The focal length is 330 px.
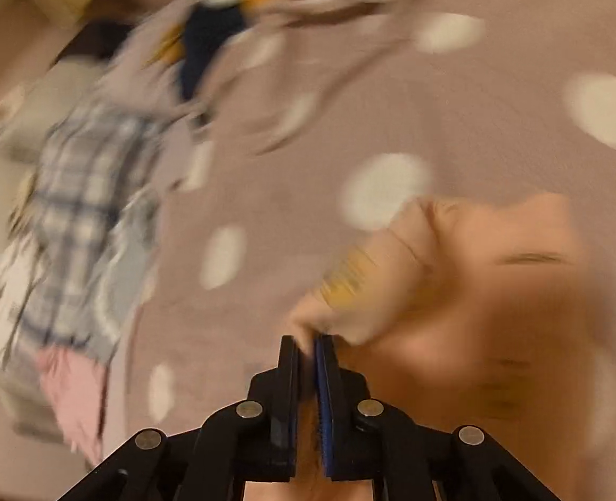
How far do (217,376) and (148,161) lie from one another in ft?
1.899

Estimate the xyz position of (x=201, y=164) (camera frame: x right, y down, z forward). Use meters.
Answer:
(-0.147, -0.120, 0.427)

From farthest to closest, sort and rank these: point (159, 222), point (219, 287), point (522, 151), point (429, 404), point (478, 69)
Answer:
1. point (159, 222)
2. point (219, 287)
3. point (478, 69)
4. point (522, 151)
5. point (429, 404)

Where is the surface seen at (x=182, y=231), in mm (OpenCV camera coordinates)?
(-168, -27, 417)

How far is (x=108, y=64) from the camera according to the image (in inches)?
32.53

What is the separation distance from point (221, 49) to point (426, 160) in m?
0.448

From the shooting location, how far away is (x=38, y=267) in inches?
20.06

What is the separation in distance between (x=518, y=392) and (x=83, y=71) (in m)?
1.267

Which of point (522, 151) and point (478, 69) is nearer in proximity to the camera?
point (522, 151)

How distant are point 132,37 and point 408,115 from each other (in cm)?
104.8

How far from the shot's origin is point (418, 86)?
0.242 m

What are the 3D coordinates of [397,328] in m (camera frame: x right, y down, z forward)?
(0.037, 0.032, 0.128)

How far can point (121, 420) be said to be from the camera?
1.212ft

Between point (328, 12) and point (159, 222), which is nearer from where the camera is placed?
point (328, 12)

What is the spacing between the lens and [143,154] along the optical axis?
0.665 m

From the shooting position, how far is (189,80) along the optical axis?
0.544m

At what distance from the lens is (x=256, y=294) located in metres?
0.281

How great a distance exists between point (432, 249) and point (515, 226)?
42 mm

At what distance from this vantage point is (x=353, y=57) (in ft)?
1.004

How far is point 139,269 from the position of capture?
19.02 inches

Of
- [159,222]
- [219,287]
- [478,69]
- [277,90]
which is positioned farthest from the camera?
[159,222]

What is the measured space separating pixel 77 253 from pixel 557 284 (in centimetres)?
71.1

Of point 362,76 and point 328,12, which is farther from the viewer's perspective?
point 328,12
